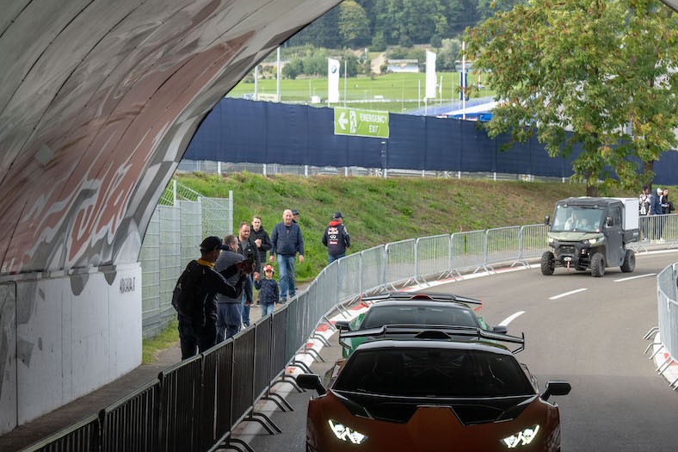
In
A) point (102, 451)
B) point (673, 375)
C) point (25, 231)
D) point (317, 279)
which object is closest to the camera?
point (102, 451)

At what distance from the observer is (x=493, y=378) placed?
1034 centimetres

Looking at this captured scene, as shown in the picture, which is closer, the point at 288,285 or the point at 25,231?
the point at 25,231

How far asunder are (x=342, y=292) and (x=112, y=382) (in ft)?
36.1

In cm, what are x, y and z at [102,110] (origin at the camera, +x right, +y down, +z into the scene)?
(-269, -132, 1395)

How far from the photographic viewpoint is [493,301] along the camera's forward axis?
30143 millimetres

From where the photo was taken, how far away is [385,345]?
34.6ft

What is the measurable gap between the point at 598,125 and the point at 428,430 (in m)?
47.5

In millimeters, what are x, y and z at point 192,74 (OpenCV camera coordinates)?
(-1991, -2061, 16538)

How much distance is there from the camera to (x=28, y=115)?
38.4 feet

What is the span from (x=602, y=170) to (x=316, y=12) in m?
40.0

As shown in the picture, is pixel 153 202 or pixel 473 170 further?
pixel 473 170

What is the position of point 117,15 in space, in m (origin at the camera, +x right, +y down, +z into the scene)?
(-2.11, -2.00, 11.67)

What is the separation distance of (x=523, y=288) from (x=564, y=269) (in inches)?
269

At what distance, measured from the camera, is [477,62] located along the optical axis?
5676 cm

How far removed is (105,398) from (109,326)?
1959 mm

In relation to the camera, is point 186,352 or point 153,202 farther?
point 153,202

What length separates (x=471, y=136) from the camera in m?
57.3

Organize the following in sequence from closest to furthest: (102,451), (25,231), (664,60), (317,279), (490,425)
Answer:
(102,451)
(490,425)
(25,231)
(317,279)
(664,60)

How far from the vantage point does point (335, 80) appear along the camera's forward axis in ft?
247

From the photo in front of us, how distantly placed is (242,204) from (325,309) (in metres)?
15.5

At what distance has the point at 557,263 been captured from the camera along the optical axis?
3689 cm

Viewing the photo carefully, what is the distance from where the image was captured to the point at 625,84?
54654 millimetres
